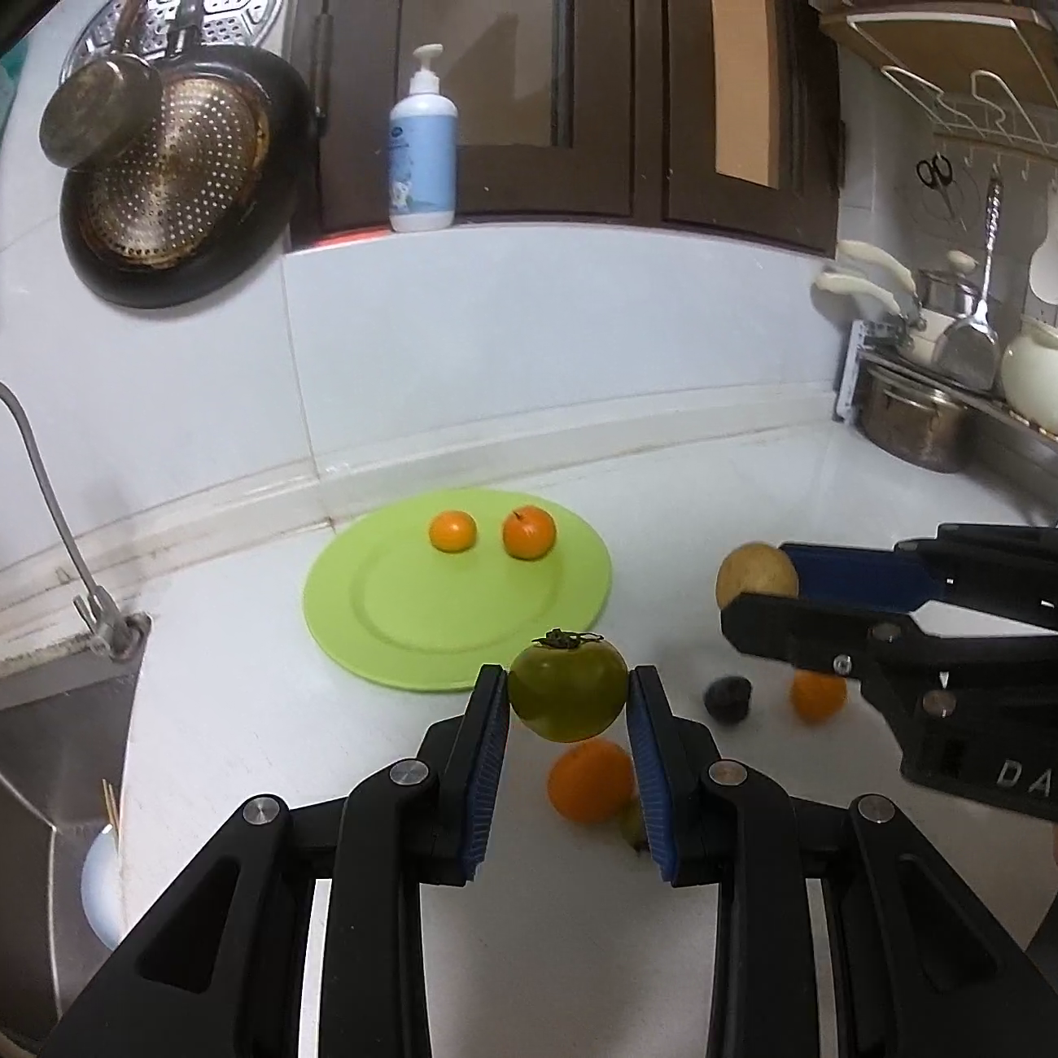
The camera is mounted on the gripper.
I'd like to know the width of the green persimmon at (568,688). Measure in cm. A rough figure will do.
I'd estimate 3 cm.
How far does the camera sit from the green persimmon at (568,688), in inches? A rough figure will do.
Approximately 4 in.
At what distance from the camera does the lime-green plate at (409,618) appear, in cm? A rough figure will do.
32 cm or so.
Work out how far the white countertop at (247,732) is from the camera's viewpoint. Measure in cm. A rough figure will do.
Close to 24 cm.
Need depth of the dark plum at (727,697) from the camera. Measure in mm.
About 251 mm from the camera.
